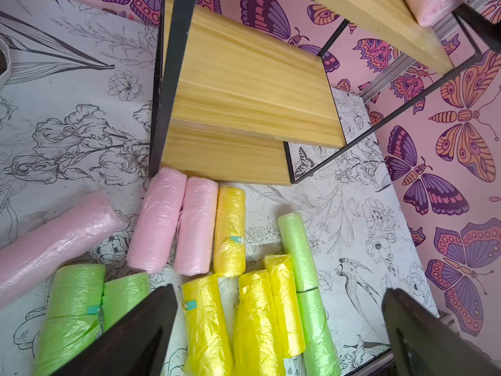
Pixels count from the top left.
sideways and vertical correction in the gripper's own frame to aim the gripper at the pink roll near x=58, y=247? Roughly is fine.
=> It's 0.26 m to the left and 0.10 m down.
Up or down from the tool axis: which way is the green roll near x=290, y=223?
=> Move down.
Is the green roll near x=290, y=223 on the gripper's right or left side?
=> Pretty sure it's right.
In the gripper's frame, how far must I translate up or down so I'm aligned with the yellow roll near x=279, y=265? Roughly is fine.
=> Move the gripper 0.22 m down.
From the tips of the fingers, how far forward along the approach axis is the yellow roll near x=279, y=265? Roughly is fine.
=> 0.22 m.
